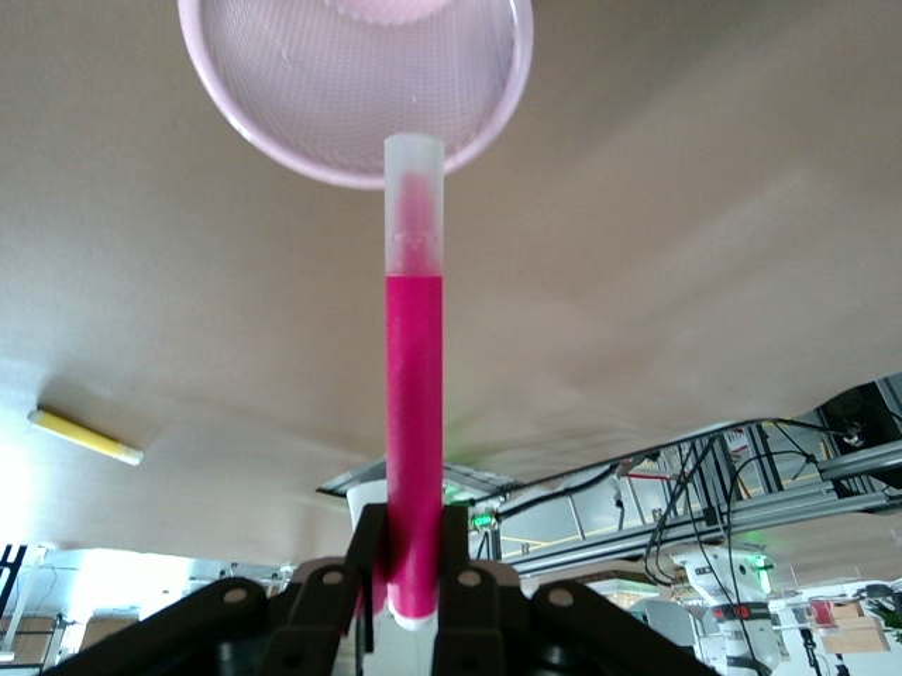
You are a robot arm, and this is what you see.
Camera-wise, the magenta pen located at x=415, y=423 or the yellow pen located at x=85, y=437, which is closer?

The magenta pen.

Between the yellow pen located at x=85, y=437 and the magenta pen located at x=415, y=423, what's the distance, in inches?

22.2 in.

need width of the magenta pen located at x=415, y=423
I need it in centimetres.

1.5 cm.

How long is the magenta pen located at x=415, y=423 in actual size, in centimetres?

12.5 cm.

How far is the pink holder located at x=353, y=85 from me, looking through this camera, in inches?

7.4 in.

